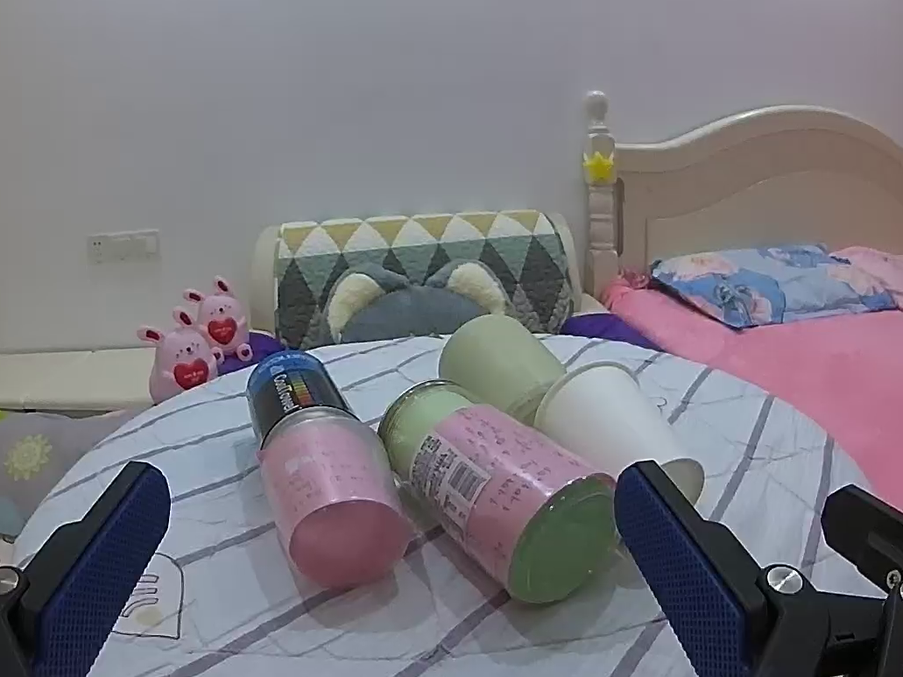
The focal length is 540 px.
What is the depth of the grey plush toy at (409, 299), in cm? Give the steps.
Actual size ≈ 36.3 cm
Endpoints: (326, 307), (503, 291)
Size in pixels = √((503 - 326)² + (307 - 291)²) = 178 px
Depth = focal length × actual size / size in pixels = 540 × 36.3 / 178 = 110.1 cm
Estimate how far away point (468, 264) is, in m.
1.11
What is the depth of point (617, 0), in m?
1.17
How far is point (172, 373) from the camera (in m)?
0.75
